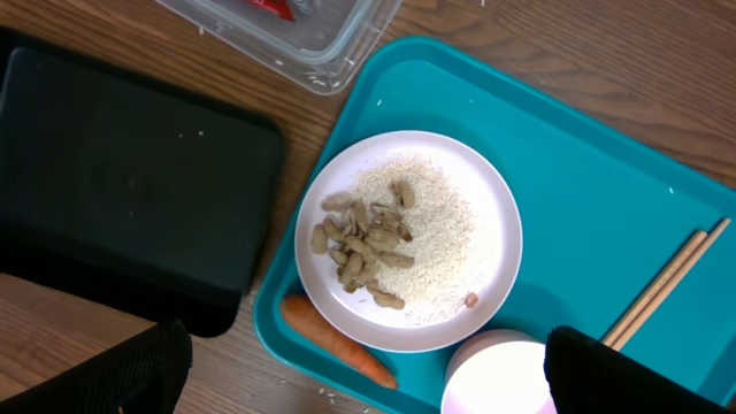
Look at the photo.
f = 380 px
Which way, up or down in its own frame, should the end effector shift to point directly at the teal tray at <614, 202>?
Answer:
down
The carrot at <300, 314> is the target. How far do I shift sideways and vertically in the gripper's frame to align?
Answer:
5.7 centimeters left; 14.6 centimeters down
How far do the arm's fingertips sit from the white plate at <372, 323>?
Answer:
24.6 centimeters
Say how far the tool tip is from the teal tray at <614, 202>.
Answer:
31.0 centimeters
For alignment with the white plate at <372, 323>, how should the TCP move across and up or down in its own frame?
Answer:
0.3 centimeters right; 16.5 centimeters down
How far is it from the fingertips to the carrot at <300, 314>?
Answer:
23.2 centimeters
